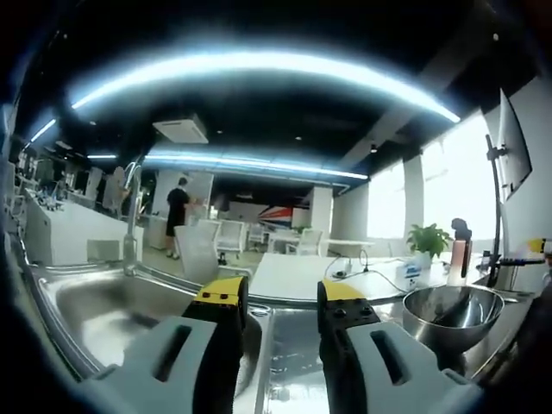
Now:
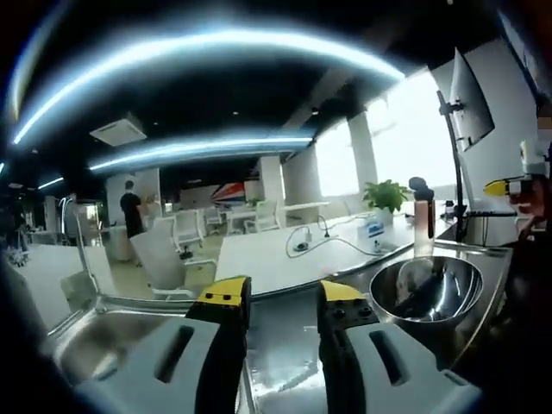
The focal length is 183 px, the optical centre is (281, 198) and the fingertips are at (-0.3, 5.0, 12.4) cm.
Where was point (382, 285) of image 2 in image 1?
[412, 306]
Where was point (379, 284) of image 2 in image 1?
[408, 305]
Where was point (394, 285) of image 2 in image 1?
[423, 307]
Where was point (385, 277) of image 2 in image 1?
[415, 299]
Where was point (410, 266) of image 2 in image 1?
[440, 291]
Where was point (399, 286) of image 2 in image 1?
[428, 306]
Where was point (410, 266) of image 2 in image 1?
[441, 290]
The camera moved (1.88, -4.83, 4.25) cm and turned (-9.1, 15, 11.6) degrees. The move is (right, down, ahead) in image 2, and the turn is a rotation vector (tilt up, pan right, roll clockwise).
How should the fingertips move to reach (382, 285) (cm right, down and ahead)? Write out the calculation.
In image 1: (412, 306)
Lens distortion: too large to triangulate
Depth ≈ 25.8 cm
Right of the camera ≈ 17.7 cm
Down from the camera ≈ 15.2 cm
From the fingertips = (right, down, depth) − fingertips = (17.7, 15.2, 25.8) − (-0.3, 5.0, 12.4) = (18.0, 10.2, 13.4) cm
Is that point where the fingertips would close? no
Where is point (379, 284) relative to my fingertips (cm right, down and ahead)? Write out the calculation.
In image 1: (408, 305)
Lens distortion: too large to triangulate
Depth ≈ 25.9 cm
Right of the camera ≈ 16.9 cm
Down from the camera ≈ 14.9 cm
From the fingertips = (right, down, depth) − fingertips = (16.9, 14.9, 25.9) − (-0.3, 5.0, 12.4) = (17.2, 9.9, 13.5) cm
Is that point where the fingertips would close? no
